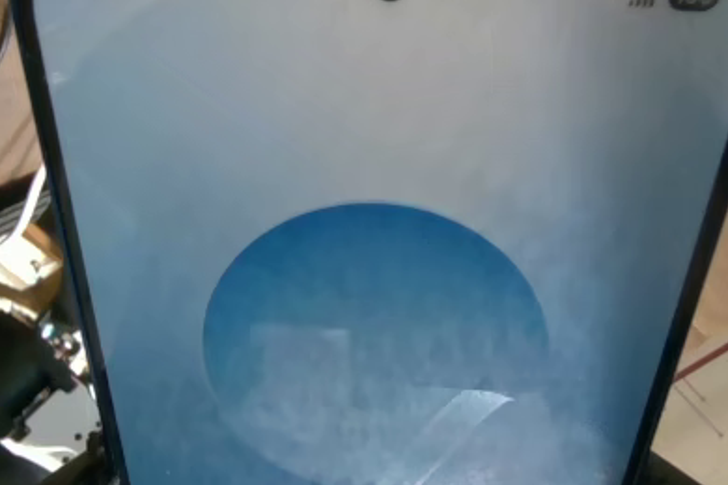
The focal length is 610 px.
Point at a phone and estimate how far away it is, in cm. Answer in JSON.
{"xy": [396, 131], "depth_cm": 6.8}
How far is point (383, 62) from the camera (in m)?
0.065
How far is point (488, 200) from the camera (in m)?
0.071
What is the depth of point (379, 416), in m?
0.085
